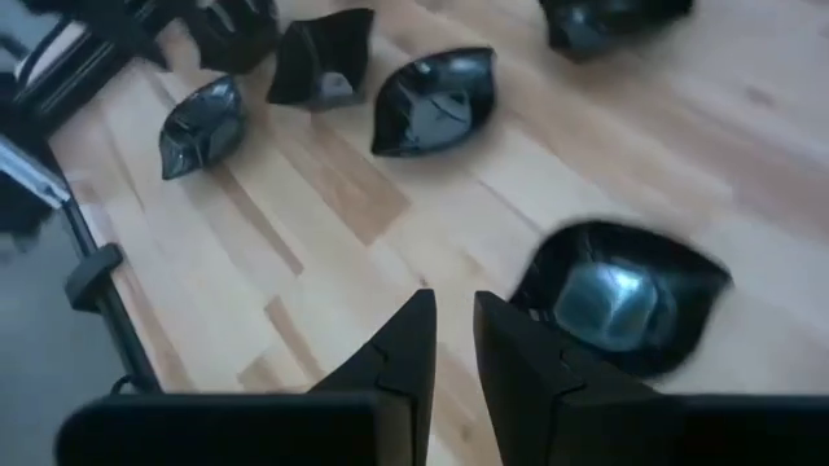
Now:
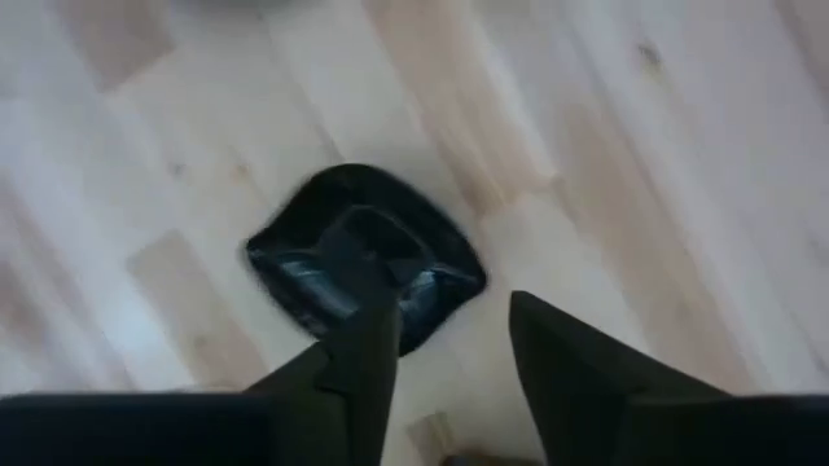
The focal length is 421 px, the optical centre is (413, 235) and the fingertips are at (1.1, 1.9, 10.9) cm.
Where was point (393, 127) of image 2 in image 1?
[585, 201]
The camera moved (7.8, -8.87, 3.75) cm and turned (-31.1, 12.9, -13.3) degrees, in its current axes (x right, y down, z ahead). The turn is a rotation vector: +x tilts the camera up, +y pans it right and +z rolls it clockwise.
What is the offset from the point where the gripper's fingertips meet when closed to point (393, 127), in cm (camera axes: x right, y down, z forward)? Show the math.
Match in image 1: (585, 201)
Lens distortion: small
With the camera's turn undone = (585, 201) rotated by (31.1, -12.9, 13.3) degrees = (534, -14)
Parallax in x = 534 - 393 = 141 px
Pixels from centre = 534 - 413 = 121 px
Depth = (focal length · move right - pixels from centre · move ahead) / parallax = (421 · 7.8 - 121 · 3.75) / 141 = (3283.8 - 453.75) / 141 = 2830.05 / 141 = 20.1 cm
Right of the camera = (x - centre x) · depth / focal length = (393 - 413) · 20.1 / 421 = -1.0 cm
Down from the camera = (y - centre y) · depth / focal length = (127 - 235) · 20.1 / 421 = -5.2 cm
Offset = (right, down, depth) - fingertips = (-1.0, -5.2, 20.1) - (1.1, 1.9, 10.9) = (-2.1, -7.1, 9.2) cm
Would the fingertips close on that exact spot? no
